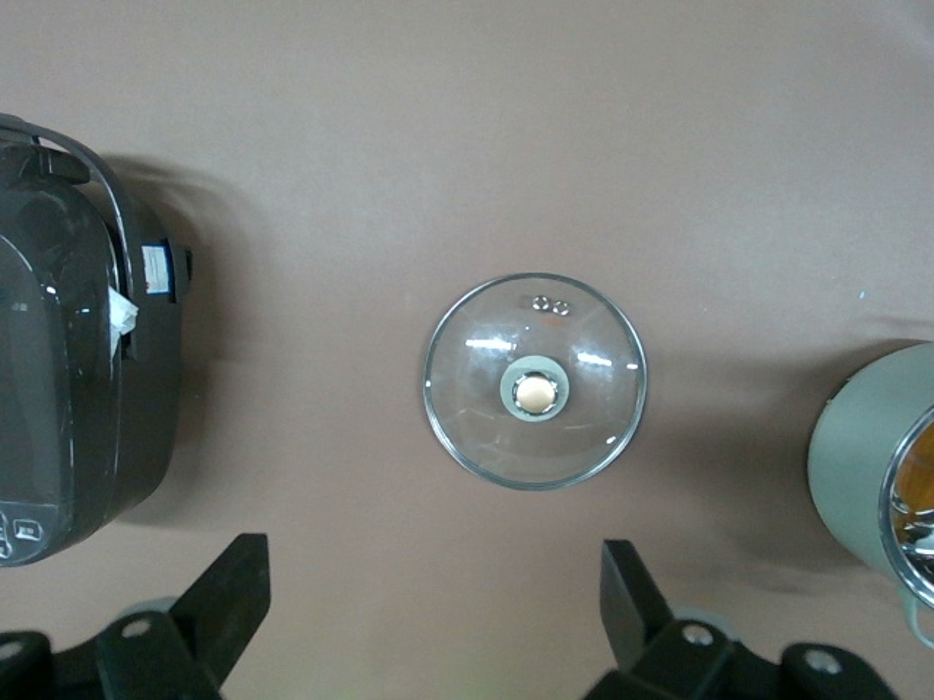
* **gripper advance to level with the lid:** 0.401 metres.
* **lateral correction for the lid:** Right: 0.074 metres.
